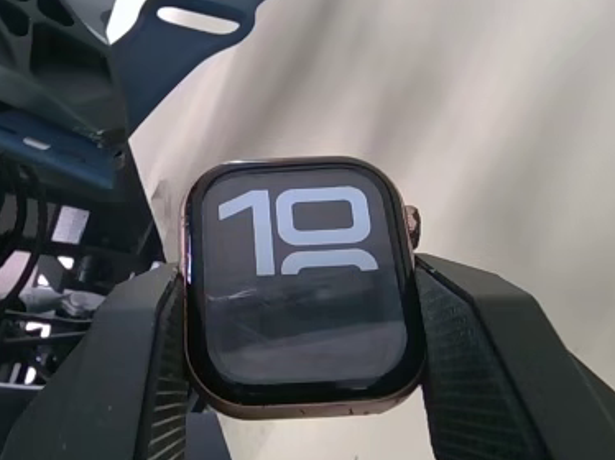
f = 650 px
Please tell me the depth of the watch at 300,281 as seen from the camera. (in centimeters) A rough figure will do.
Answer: 9 cm or so.
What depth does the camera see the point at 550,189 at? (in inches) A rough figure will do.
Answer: Roughly 6 in.
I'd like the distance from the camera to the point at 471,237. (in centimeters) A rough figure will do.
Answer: 17 cm.
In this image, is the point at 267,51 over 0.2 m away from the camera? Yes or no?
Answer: Yes
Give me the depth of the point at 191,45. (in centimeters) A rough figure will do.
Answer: The camera is 14 cm from the point at 191,45.
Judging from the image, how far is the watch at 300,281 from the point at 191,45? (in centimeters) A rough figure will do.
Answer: Just about 7 cm.
